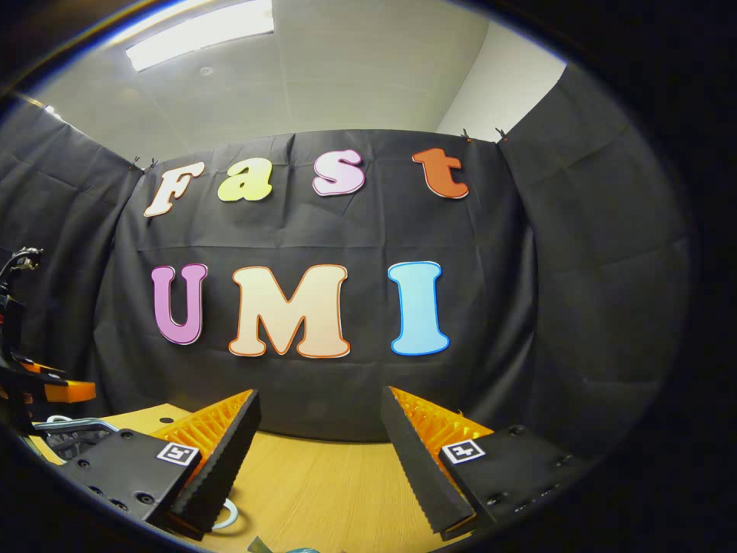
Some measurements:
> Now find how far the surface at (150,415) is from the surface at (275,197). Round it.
Around 107 centimeters.
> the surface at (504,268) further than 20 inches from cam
yes
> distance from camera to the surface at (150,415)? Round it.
The camera is 48 centimeters from the surface at (150,415).
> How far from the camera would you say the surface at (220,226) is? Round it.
Roughly 76 centimeters.
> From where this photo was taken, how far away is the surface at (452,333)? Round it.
Its depth is about 70 centimeters.
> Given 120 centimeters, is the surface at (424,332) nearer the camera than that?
yes
